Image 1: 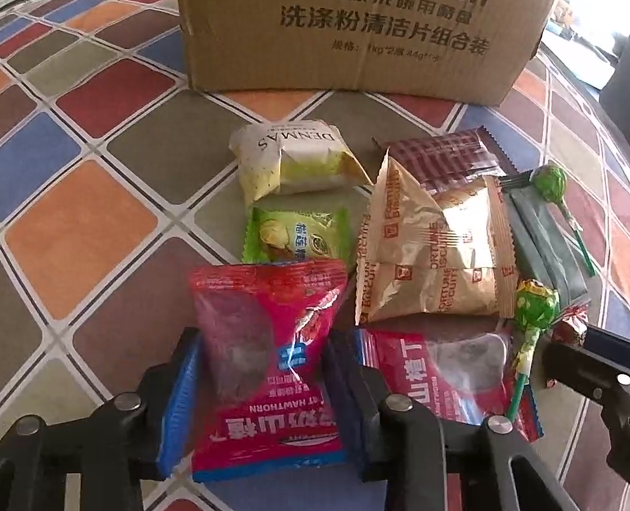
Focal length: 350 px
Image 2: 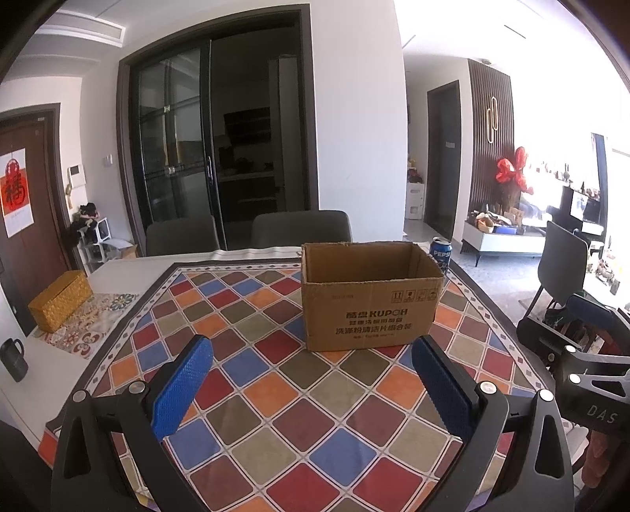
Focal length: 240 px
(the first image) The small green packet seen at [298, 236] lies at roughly 134 mm from the camera.
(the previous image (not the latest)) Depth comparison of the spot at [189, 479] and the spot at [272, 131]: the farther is the spot at [272, 131].
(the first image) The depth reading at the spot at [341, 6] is 145 mm.
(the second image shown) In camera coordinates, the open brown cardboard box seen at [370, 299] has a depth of 357 mm.
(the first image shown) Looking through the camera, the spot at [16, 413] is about 92 mm away.
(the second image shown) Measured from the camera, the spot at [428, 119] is 2704 mm away.
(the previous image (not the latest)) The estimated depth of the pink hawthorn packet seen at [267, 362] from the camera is 98 mm.
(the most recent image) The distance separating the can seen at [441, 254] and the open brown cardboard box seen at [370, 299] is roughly 337 mm.
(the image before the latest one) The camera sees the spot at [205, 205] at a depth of 151 mm.
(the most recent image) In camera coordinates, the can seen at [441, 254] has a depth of 568 mm.
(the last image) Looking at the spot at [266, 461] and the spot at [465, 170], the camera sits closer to the spot at [266, 461].
